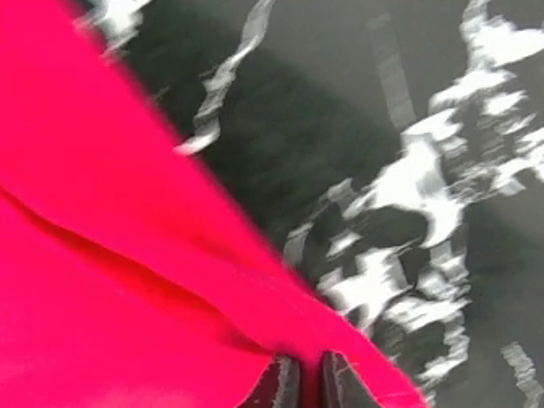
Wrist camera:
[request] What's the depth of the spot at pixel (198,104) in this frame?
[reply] 6.6 inches
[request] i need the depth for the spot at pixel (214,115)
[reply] 6.7 inches
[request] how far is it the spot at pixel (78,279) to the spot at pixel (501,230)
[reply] 4.8 inches
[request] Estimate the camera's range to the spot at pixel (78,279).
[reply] 6.2 inches
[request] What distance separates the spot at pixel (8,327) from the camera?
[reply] 6.2 inches
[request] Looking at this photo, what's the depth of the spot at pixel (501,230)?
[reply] 7.4 inches
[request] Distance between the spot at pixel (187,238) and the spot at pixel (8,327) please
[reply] 1.9 inches
